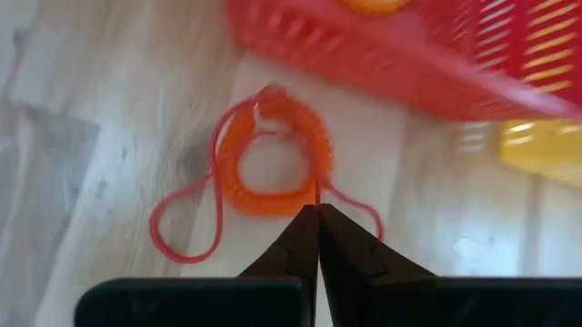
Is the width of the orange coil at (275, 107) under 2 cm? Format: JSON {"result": false}
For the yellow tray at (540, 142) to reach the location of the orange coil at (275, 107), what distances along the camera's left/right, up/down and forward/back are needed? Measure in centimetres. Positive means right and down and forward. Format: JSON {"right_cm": -12.6, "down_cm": -1.4, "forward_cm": -0.9}
